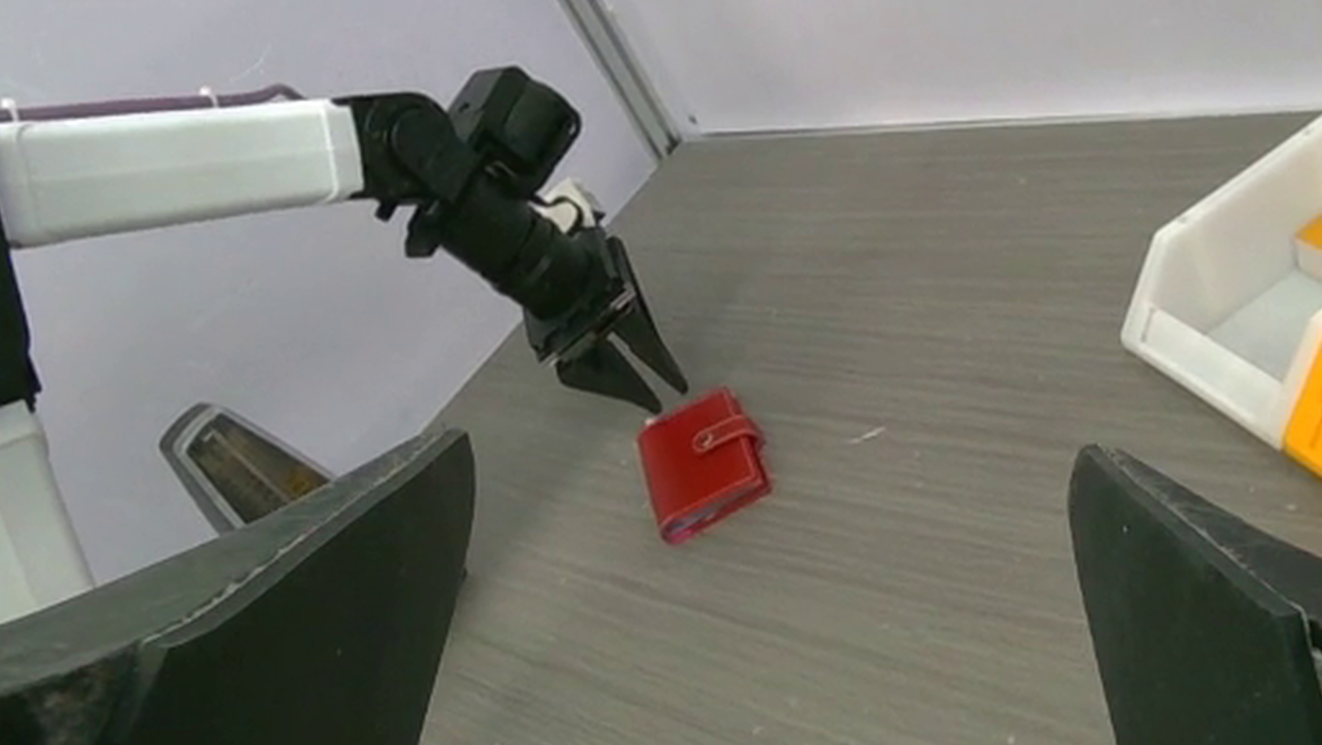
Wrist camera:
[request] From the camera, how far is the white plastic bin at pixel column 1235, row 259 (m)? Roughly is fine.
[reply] 0.62
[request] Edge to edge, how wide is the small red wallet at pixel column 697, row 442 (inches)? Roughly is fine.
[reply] 3
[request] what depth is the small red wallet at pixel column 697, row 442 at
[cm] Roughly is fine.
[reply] 74
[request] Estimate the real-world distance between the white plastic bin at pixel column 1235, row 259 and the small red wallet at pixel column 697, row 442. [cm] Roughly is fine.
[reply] 35
